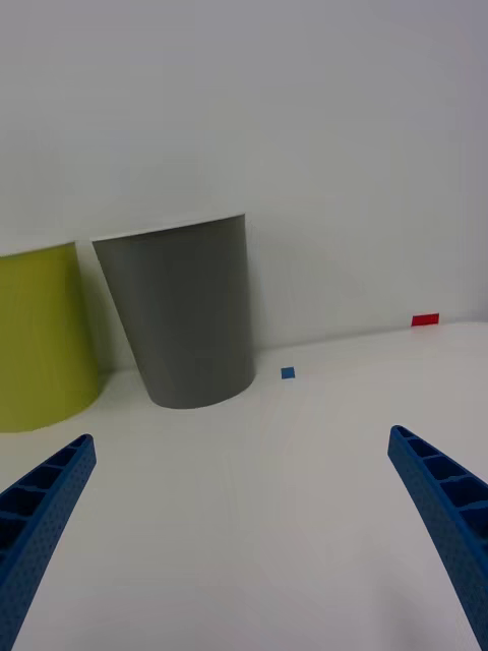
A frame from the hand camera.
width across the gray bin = 6 inches
